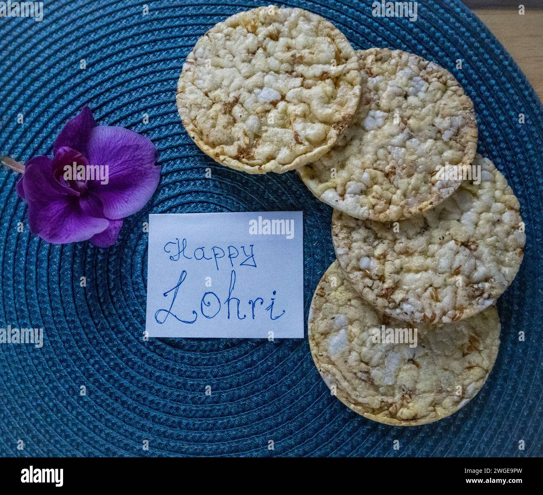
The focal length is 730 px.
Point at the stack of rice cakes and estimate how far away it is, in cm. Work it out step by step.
Pixel: (378, 201)
Endpoints: (261, 8), (476, 391)
Size in pixels = √((476 − 261)² + (391 − 8)²) = 439 px
Real size ≈ 20.7 cm
Distance = focal length × real size / size in pixels = 730 × 20.7 / 439 = 34.4 cm
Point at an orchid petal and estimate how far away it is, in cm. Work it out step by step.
Pixel: (123, 169)
Endpoints: (114, 126), (130, 214)
Size in pixels = √((130 − 114)² + (214 − 126)²) = 89 px
Real size ≈ 4.4 cm
Distance = focal length × real size / size in pixels = 730 × 4.4 / 89 = 36.1 cm
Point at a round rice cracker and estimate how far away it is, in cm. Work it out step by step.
Pixel: (437, 253)
Endpoints: (349, 280), (522, 225)
Size in pixels = √((522 − 349)² + (280 − 225)²) = 182 px
Real size ≈ 8.5 cm
Distance = focal length × real size / size in pixels = 730 × 8.5 / 182 = 34.1 cm
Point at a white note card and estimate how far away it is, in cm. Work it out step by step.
Pixel: (226, 275)
Endpoints: (148, 277), (303, 273)
Size in pixels = √((303 − 148)² + (277 − 273)²) = 155 px
Real size ≈ 7.8 cm
Distance = focal length × real size / size in pixels = 730 × 7.8 / 155 = 36.7 cm
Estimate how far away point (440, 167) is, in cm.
34.2
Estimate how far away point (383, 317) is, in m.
0.350
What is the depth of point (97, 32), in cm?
37.8
